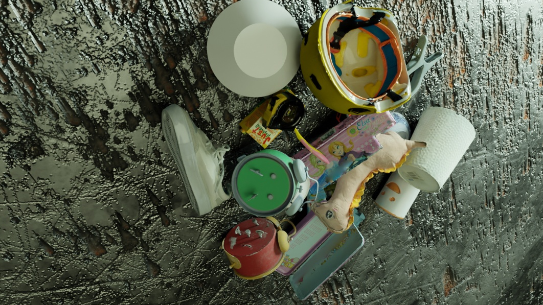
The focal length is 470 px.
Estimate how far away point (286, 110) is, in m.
0.854
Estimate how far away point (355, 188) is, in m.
0.974
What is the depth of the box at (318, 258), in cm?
106.2
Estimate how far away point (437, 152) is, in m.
1.018
